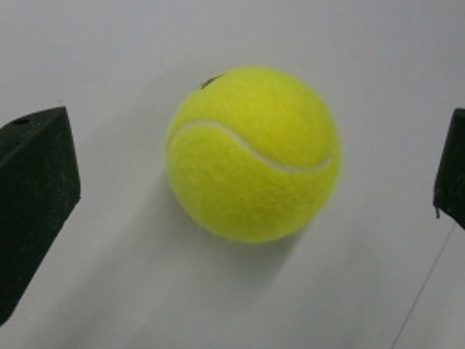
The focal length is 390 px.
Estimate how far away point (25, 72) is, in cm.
17.5
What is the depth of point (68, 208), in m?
0.09
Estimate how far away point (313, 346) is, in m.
0.16
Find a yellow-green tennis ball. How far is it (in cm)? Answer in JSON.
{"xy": [253, 135], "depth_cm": 12.3}
